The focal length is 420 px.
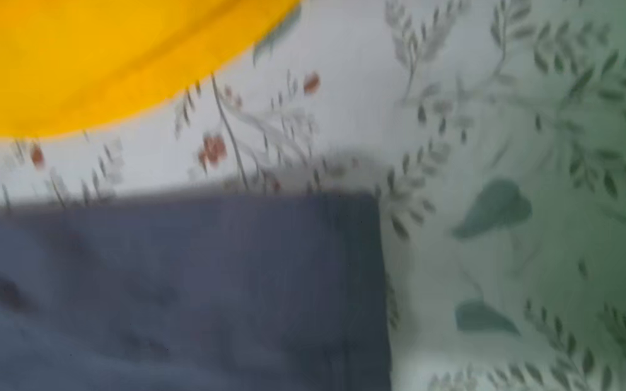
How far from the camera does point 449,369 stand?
0.16 meters

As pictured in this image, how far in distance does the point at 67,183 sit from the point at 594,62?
0.749ft

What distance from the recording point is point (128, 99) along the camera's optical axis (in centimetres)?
19.1

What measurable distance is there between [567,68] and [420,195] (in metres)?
0.07

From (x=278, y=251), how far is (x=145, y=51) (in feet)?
0.34

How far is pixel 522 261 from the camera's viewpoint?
16.7 cm

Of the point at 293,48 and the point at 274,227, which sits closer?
the point at 274,227

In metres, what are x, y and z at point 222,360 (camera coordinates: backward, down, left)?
(-0.140, 0.054, 0.032)

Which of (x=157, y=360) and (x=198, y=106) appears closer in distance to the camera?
(x=157, y=360)

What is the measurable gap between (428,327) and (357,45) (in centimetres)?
11.5

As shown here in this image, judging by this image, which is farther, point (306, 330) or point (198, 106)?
point (198, 106)

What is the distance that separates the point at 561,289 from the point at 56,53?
23.0cm

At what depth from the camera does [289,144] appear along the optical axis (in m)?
0.18

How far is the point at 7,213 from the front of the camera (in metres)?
0.18

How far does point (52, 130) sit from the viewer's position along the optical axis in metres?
0.19

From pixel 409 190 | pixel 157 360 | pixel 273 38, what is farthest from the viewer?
pixel 273 38

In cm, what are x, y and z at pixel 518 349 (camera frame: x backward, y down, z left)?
(-16.0, 5.4, -7.5)

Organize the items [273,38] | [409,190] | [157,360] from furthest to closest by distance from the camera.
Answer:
[273,38] > [409,190] > [157,360]

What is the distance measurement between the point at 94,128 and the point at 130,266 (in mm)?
70

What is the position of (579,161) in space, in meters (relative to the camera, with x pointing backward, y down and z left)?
(-0.175, -0.011, -0.102)

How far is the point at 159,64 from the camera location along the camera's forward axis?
19.1 cm

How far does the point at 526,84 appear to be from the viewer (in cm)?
18.4

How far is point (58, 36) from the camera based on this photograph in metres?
0.19
